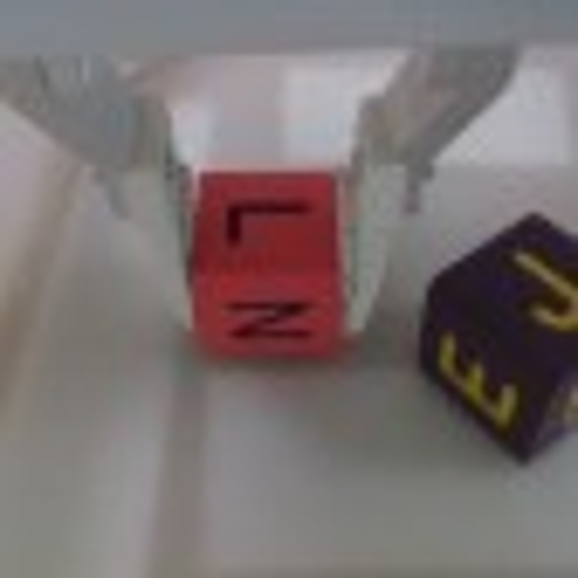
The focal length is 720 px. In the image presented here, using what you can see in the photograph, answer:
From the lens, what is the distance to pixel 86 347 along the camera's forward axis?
19.4 cm

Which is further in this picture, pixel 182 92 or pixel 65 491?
pixel 182 92

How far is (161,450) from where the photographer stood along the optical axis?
17.6 centimetres

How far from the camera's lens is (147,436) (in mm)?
179

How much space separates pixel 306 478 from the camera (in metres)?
0.172

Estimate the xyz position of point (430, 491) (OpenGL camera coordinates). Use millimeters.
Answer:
(31, -47, -169)

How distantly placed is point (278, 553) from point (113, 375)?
0.207 feet

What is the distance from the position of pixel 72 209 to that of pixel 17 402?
66 mm

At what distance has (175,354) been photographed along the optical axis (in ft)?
0.631

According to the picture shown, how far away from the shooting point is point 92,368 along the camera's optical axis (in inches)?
7.49

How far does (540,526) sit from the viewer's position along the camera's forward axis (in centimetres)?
16.4

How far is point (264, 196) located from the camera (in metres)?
0.171

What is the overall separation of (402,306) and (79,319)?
89 mm

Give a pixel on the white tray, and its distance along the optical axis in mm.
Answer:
[106, 450], 177 mm

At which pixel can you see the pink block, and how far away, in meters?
[278, 278], 0.161 meters

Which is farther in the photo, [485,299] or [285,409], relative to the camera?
[285,409]

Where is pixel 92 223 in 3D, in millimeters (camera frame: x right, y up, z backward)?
(-62, 20, -220)

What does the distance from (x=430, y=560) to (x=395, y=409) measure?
37 millimetres

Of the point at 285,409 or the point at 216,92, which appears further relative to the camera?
the point at 216,92
